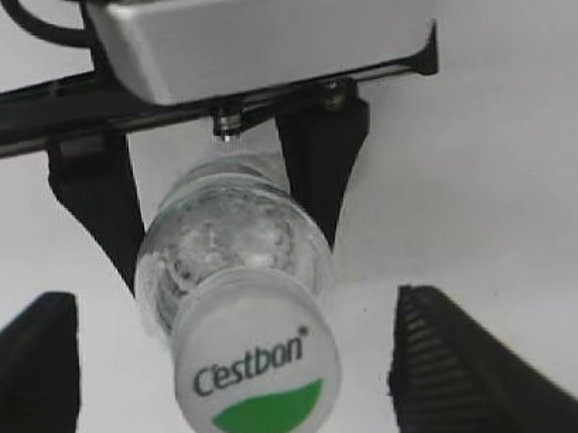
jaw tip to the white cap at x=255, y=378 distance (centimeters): 0.7
